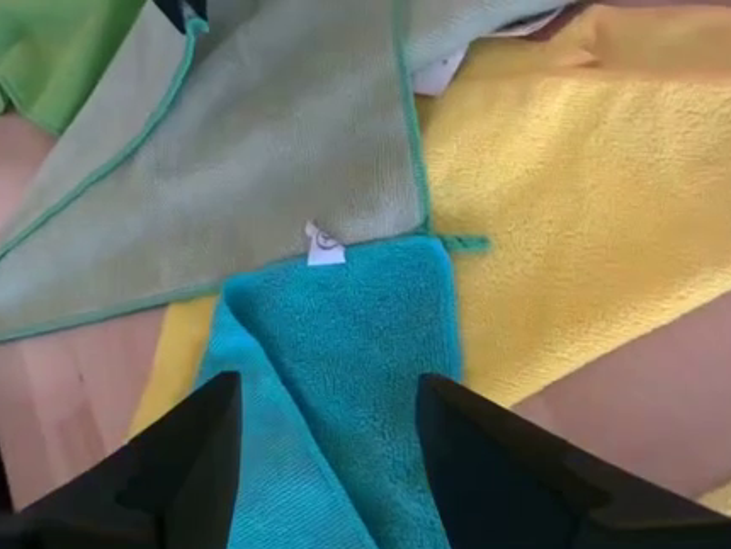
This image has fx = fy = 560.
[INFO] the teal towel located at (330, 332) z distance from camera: 274 mm
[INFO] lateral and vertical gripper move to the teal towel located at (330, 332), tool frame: right by 10 mm / down by 55 mm
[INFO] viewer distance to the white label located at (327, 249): 279 mm
